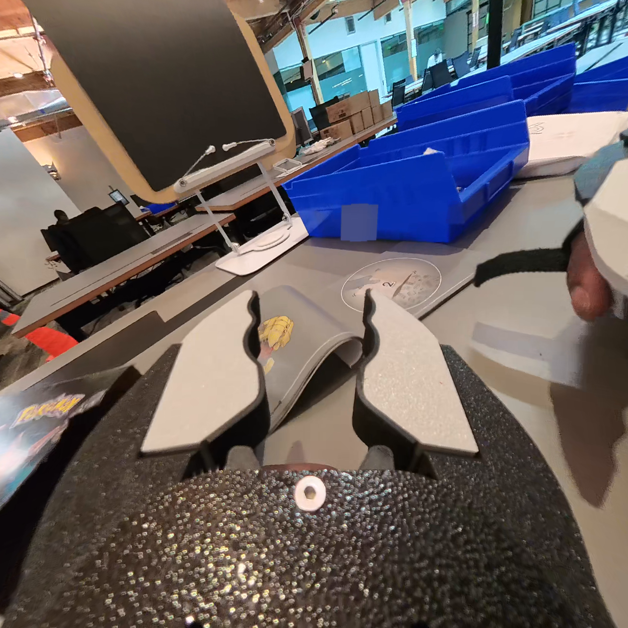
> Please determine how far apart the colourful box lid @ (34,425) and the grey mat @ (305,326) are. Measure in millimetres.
201
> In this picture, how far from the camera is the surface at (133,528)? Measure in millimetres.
44
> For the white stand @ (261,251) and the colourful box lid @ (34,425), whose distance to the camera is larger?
white stand
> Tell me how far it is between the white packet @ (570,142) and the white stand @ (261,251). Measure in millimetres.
492
